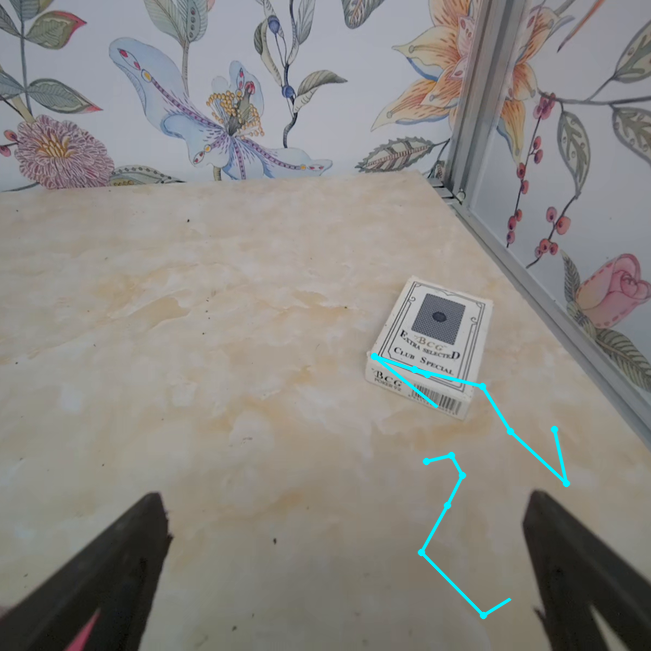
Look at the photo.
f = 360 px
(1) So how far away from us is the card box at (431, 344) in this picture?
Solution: 24 cm
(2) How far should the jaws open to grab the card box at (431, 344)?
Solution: 7 cm
